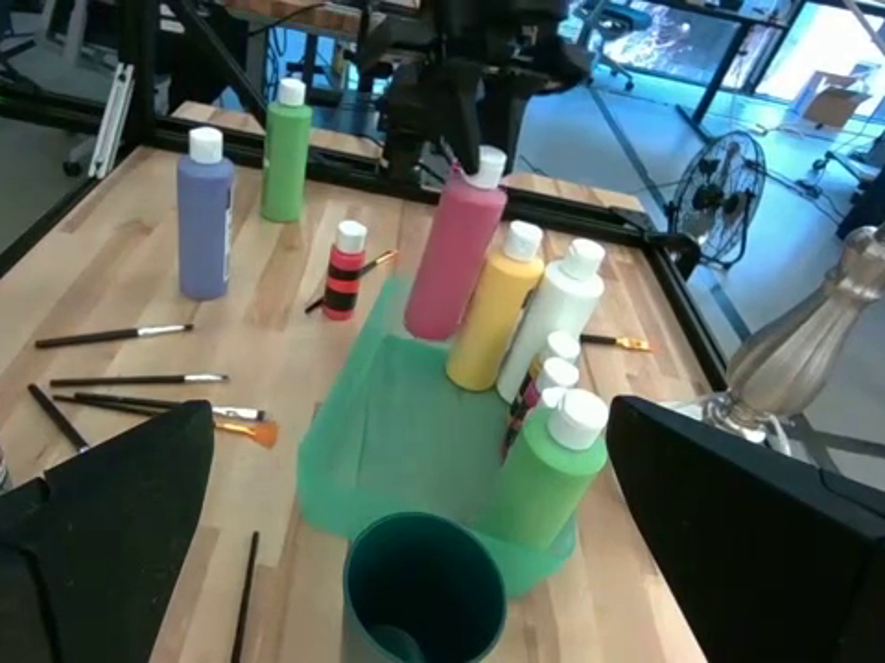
To grasp the yellow bottle at pixel (513, 267), the jaws have to slide right.
The side-to-side move that centers the gripper on the pink paint bottle at pixel (472, 201) is 6.5 cm to the right.
The forward offset of the pink paint bottle at pixel (472, 201) from the gripper's fingertips along the tool axis is 35.0 cm.
